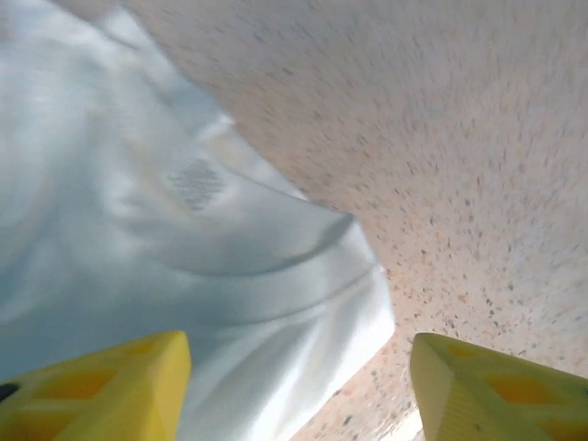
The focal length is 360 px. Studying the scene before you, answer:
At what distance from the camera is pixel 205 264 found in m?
0.185

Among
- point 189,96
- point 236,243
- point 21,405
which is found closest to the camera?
point 21,405

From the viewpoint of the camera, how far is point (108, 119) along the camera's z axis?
201 millimetres

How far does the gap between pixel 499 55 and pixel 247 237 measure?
0.752 feet

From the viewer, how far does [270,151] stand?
0.711 feet

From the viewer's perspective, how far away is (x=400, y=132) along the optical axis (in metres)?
0.232

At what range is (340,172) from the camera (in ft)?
0.717

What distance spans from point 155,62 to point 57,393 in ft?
0.684

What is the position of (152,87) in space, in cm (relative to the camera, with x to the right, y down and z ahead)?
(-8.7, -8.1, 21.7)

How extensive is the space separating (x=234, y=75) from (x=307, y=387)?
18.6 cm

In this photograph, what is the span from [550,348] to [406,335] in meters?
0.088

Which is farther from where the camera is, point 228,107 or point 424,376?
point 228,107

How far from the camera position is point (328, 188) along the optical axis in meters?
0.215

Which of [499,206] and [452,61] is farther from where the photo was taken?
[452,61]

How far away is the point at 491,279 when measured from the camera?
0.213m

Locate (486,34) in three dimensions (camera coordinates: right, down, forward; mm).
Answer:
(144, -139, 265)

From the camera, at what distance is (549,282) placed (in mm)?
217
